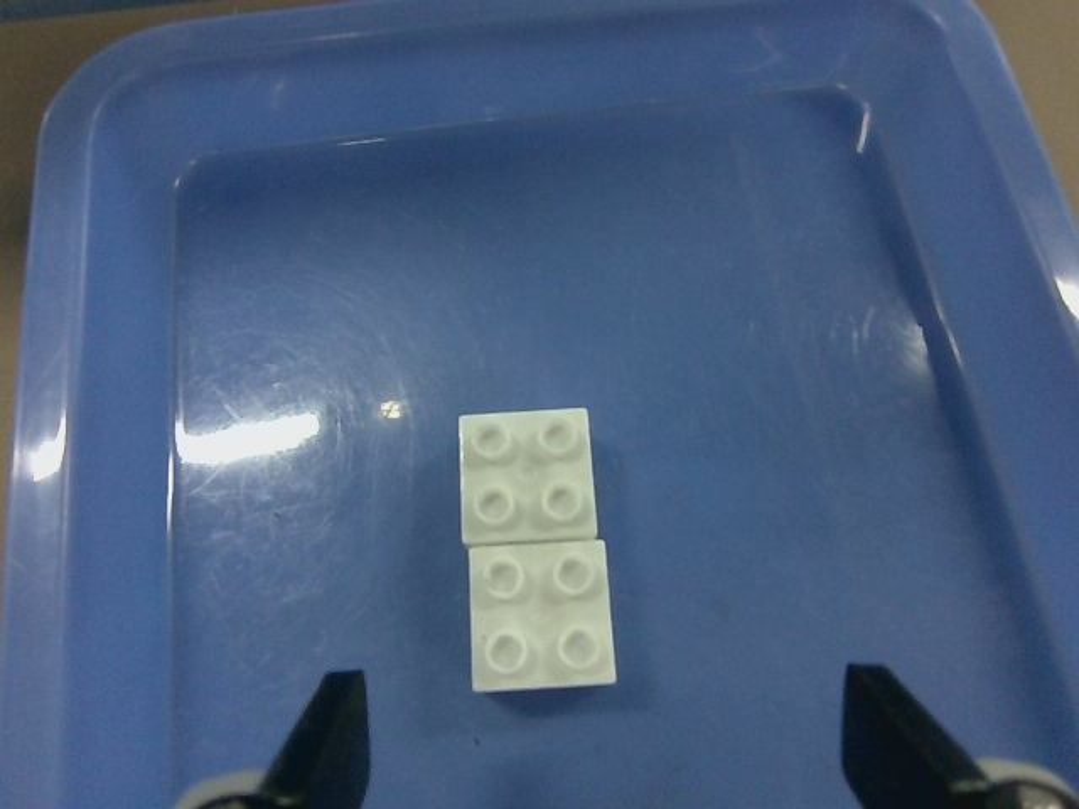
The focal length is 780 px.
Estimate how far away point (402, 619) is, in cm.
19.8
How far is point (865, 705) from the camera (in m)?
0.135
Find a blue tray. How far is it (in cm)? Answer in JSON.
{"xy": [766, 235], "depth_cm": 23.6}
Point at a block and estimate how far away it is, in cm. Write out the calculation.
Position in the image: (542, 597)
Endpoints: (536, 543), (545, 686)
Size in the image = √((545 − 536)² + (686 − 543)²) = 143 px
Real size ≈ 3.2 cm
Depth = focal length × real size ÷ size in the image = 780 × 3.2 ÷ 143 = 17.5 cm
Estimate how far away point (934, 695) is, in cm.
19.1
